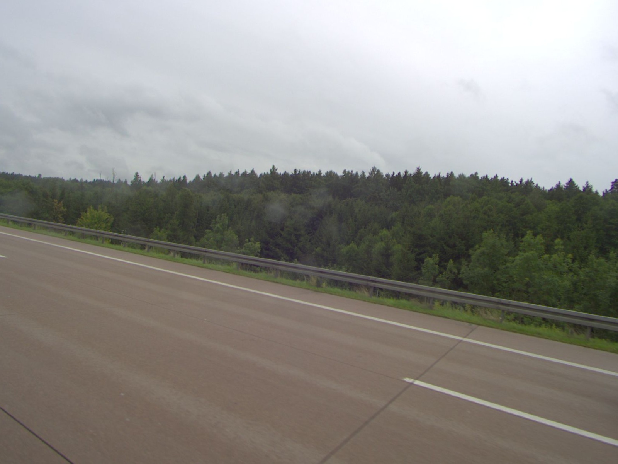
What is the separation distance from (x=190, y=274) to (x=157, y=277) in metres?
1.99

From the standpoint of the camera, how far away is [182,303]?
781 cm

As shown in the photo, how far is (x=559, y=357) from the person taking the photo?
771 centimetres

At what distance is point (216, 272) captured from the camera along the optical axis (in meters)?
15.0

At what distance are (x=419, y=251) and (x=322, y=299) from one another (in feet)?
121

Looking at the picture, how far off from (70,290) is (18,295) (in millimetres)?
1074

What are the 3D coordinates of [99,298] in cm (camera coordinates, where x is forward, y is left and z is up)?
(708, 394, -120)

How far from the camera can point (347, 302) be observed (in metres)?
11.6

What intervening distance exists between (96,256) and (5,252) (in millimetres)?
3093

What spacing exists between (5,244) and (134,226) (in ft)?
204

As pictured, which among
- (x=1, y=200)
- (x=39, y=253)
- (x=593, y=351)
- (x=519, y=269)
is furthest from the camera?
(x=1, y=200)

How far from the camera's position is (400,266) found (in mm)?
42066

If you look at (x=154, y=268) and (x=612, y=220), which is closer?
(x=154, y=268)

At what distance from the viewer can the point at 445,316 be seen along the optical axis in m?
11.1

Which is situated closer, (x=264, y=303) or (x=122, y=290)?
(x=122, y=290)

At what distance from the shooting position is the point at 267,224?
57426 mm

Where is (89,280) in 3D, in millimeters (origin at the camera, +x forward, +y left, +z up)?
(8935, 5210, -1110)

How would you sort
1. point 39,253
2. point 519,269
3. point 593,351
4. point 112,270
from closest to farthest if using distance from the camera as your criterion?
point 593,351
point 112,270
point 39,253
point 519,269

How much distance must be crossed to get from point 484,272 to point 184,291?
27090mm

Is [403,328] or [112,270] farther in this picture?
[112,270]

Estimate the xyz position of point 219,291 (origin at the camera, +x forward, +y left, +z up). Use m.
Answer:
(10.13, 2.39, -1.54)

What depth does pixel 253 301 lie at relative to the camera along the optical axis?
942cm

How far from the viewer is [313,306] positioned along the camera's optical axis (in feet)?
31.8
